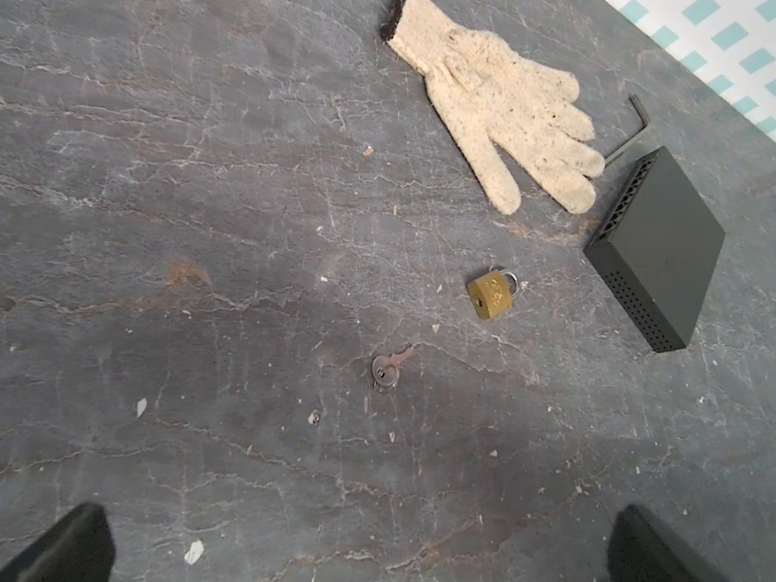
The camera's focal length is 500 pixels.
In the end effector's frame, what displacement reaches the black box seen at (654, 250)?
right 24.4 cm / down 9.4 cm / forward 29.7 cm
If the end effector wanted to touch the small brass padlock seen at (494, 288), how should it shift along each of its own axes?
right 9.2 cm / down 7.8 cm / forward 21.6 cm
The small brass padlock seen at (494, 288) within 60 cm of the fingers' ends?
yep
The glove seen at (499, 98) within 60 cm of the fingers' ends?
yep
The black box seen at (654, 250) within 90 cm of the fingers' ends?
yep
